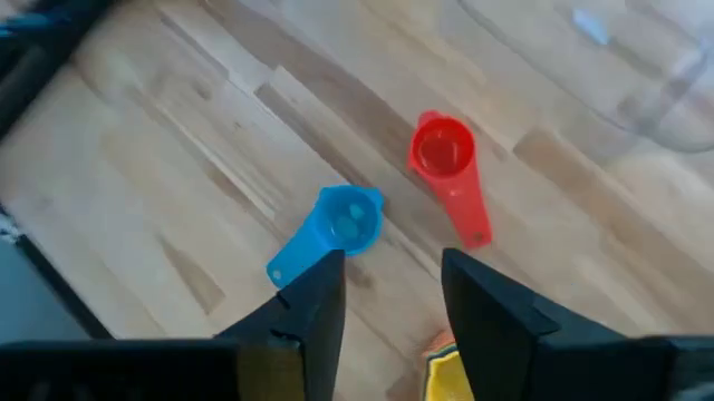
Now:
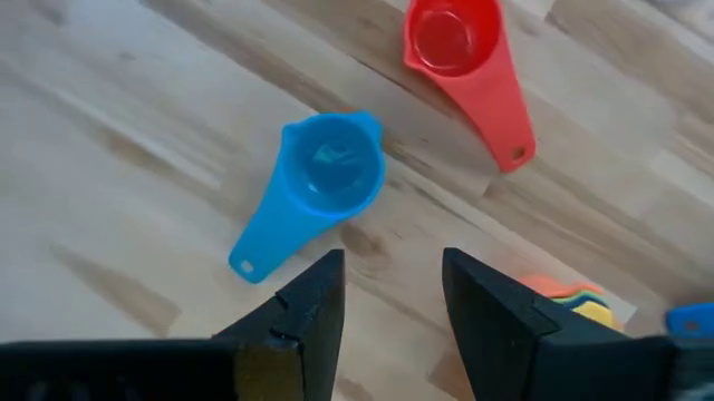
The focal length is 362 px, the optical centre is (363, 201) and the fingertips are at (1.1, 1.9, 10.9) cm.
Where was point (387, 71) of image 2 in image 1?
[400, 167]
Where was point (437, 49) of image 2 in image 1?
[434, 157]
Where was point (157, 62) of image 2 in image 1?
[255, 132]
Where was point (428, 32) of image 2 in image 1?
[429, 146]
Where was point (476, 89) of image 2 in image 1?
[452, 189]
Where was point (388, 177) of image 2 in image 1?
[386, 235]
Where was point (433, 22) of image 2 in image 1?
[433, 140]
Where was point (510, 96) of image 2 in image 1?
[475, 197]
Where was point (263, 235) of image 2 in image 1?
[293, 255]
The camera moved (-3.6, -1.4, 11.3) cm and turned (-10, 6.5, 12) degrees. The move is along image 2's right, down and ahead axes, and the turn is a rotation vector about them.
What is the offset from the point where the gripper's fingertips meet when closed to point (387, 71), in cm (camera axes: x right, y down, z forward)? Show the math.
In image 1: (400, 167)
Lens distortion: small
With the camera's turn undone = (400, 167) rotated by (10, -6.5, -12) degrees = (345, 99)
Shift in x = 345 - 387 = -42 px
Pixels from centre = 345 - 363 = -18 px
Depth = (focal length · move right - pixels from centre · move ahead) / shift = (362 · (-3.6) - (-18) · 11.3) / (-42) = (-1303.2 - (-203.4)) / (-42) = -1099.8 / (-42) = 26.2 cm
Right of the camera = (x - centre x) · depth / focal length = (387 - 363) · 26.2 / 362 = 1.7 cm
Down from the camera = (y - centre y) · depth / focal length = (71 - 201) · 26.2 / 362 = -9.4 cm
Offset = (right, down, depth) - fingertips = (1.7, -9.4, 26.2) - (1.1, 1.9, 10.9) = (0.6, -11.3, 15.3) cm
Between the fingers? no
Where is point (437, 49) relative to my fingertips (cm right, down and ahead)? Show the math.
In image 1: (434, 157)
Lens distortion: small
With the camera's turn undone = (434, 157) rotated by (10, -6.5, -12) degrees = (377, 82)
Shift in x = 377 - 437 = -60 px
Pixels from centre = 377 - 363 = 14 px
Depth = (focal length · move right - pixels from centre · move ahead) / shift = (362 · (-3.6) - 14 · 11.3) / (-60) = (-1303.2 - 158.2) / (-60) = -1461.4 / (-60) = 24.4 cm
Right of the camera = (x - centre x) · depth / focal length = (437 - 363) · 24.4 / 362 = 5.0 cm
Down from the camera = (y - centre y) · depth / focal length = (49 - 201) · 24.4 / 362 = -10.2 cm
Offset = (right, down, depth) - fingertips = (5.0, -10.2, 24.4) - (1.1, 1.9, 10.9) = (3.9, -12.1, 13.5) cm
Between the fingers? no
